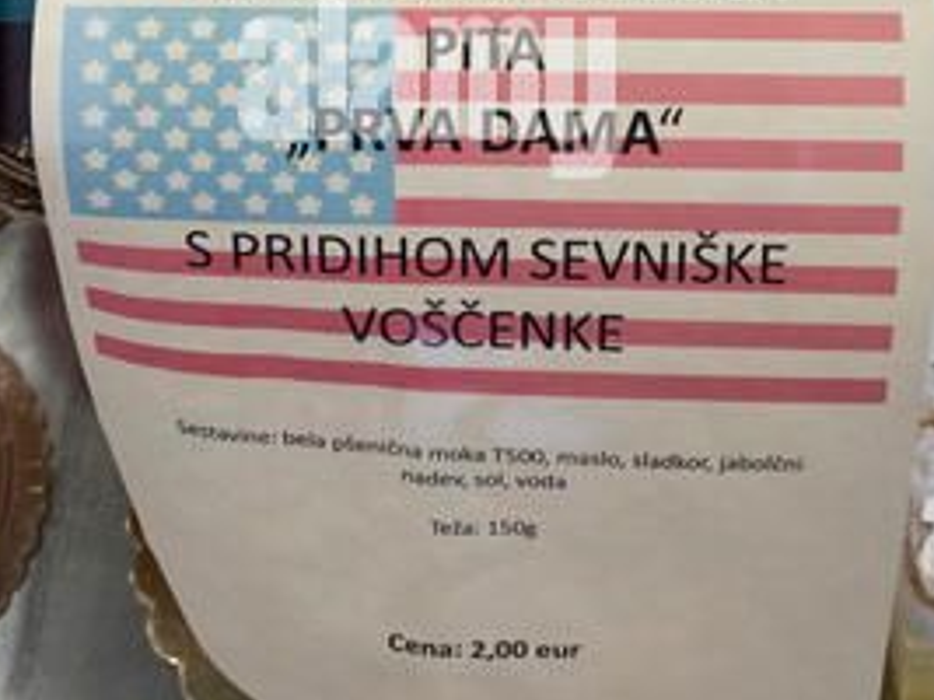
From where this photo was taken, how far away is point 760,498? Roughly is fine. 62 centimeters
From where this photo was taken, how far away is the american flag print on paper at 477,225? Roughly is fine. 58 centimeters
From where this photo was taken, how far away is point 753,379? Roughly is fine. 60 centimeters
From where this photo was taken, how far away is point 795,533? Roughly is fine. 62 centimeters
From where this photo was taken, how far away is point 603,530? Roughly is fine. 63 centimeters
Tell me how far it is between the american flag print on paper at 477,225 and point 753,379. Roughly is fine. 8 centimeters
